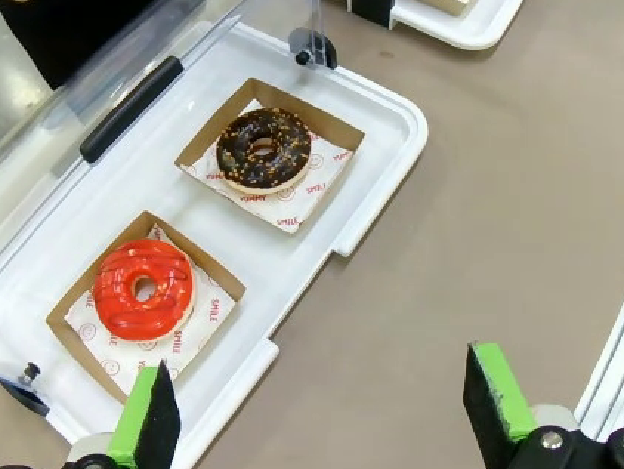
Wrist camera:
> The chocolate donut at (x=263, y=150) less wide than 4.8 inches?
yep
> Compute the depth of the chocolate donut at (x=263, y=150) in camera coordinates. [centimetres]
51.7 centimetres
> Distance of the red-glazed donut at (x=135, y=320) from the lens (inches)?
17.2 inches
